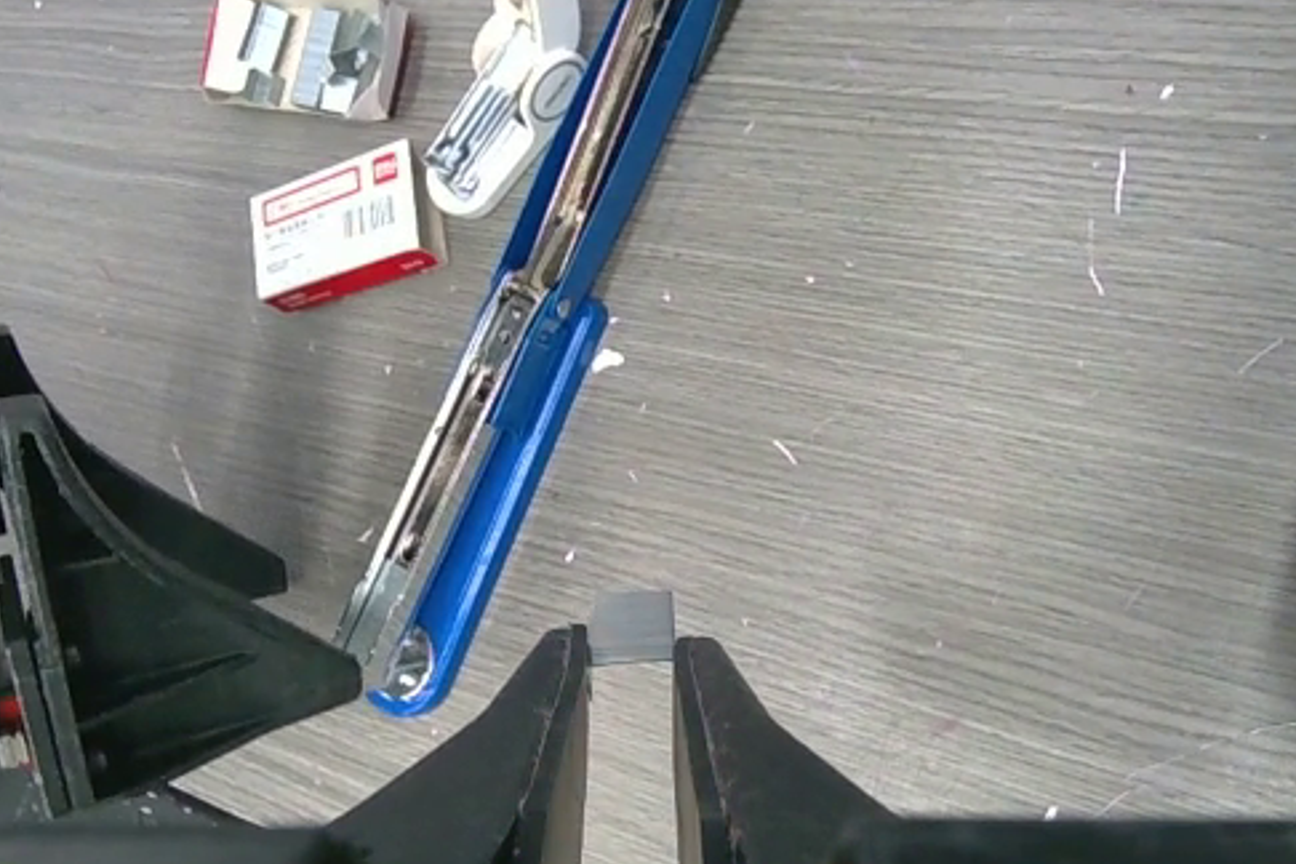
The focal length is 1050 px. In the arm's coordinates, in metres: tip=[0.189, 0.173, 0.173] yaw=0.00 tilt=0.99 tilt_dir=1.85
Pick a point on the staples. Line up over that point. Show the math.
Staples: pixel (636, 625)
Where the gripper would land: (645, 655)
Gap right in the picture ≈ -0.001 m
Gap up in the picture ≈ 0.004 m
Picture right, in the arm's axes = (cos(yaw), sin(yaw)) = (cos(0.00), sin(0.00)) = (1.000, 0.000)
Picture up, in the arm's axes = (-sin(yaw), cos(yaw)) = (0.000, 1.000)
Move = gap right · picture right + gap up · picture up = -0.001 · (1.000, 0.000) + 0.004 · (0.000, 1.000) = (-0.001, 0.004) m
New position = tip + move = (0.189, 0.173) + (-0.001, 0.004) = (0.188, 0.177) m
Distance to move = √((-0.001)² + 0.004²) = 0.004 m
Lined up already (within 0.02 m)? 0.004 < 0.02, so yes
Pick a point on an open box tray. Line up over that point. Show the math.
Open box tray: pixel (305, 46)
Where the gripper would land: (645, 655)
Gap right in the picture ≈ -0.191 m
Gap up in the picture ≈ 0.204 m
Picture right, in the arm's axes = (cos(yaw), sin(yaw)) = (cos(0.00), sin(0.00)) = (1.000, 0.000)
Picture up, in the arm's axes = (-sin(yaw), cos(yaw)) = (0.000, 1.000)
Move = gap right · picture right + gap up · picture up = -0.191 · (1.000, 0.000) + 0.204 · (0.000, 1.000) = (-0.191, 0.204) m
New position = tip + move = (0.189, 0.173) + (-0.191, 0.204) = (-0.002, 0.377) m
Distance to move = √((-0.191)² + 0.204²) = 0.279 m
Lined up already (within 0.02 m)? 0.279 ≥ 0.02, so no
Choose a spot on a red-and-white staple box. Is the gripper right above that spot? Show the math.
Red-and-white staple box: pixel (348, 228)
Where the gripper would land: (645, 655)
Gap right in the picture ≈ -0.163 m
Gap up in the picture ≈ 0.131 m
Picture right, in the arm's axes = (cos(yaw), sin(yaw)) = (cos(0.00), sin(0.00)) = (1.000, 0.000)
Picture up, in the arm's axes = (-sin(yaw), cos(yaw)) = (0.000, 1.000)
Move = gap right · picture right + gap up · picture up = -0.163 · (1.000, 0.000) + 0.131 · (0.000, 1.000) = (-0.163, 0.131) m
New position = tip + move = (0.189, 0.173) + (-0.163, 0.131) = (0.026, 0.304) m
Distance to move = √((-0.163)² + 0.131²) = 0.209 m
Lined up (within 0.02 m)? 0.209 ≥ 0.02, so no
